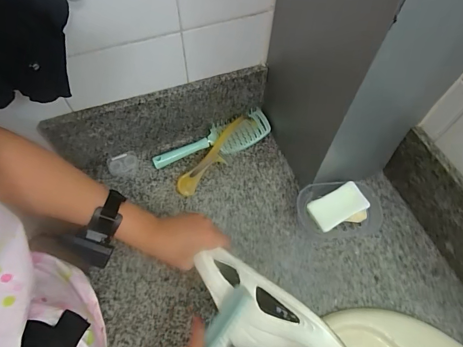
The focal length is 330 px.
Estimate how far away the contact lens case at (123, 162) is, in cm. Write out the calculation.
Endpoints: (107, 163), (139, 163)
Actual size ≈ 6.4 cm
Apparent size = 139 - 107 = 32 px
Distance = focal length * actual size / apparent size = 330 * 6.4 / 32 = 66.0 cm
